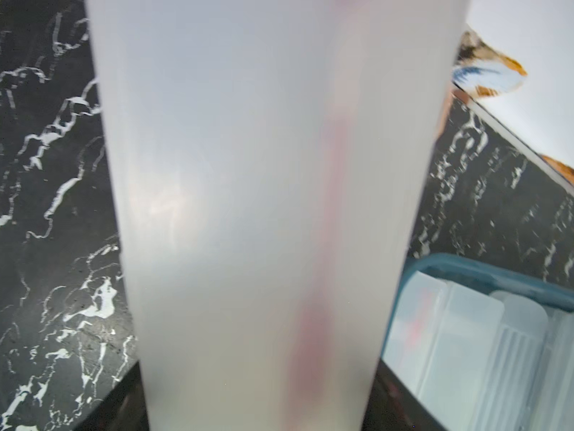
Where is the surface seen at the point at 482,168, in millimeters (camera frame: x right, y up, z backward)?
(242, 56, -332)

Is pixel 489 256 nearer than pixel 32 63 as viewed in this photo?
No

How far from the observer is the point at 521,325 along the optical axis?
0.310m

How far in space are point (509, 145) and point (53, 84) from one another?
53.0 cm

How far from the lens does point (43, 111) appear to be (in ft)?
0.689

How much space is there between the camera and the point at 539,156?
0.360m

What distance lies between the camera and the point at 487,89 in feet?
1.097

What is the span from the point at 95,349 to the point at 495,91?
542mm

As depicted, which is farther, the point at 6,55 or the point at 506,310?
the point at 506,310

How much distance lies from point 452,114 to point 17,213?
1.620 ft

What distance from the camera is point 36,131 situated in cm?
20.9

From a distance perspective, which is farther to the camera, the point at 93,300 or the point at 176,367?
the point at 93,300

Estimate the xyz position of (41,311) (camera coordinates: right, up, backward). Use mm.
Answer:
(-245, -90, -213)

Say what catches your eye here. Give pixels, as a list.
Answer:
- frosted white pencil case (257, 186)

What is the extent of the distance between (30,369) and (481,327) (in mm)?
475

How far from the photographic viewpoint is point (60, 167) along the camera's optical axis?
8.46 inches

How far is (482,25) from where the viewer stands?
28.5 cm

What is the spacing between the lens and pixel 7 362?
0.207m
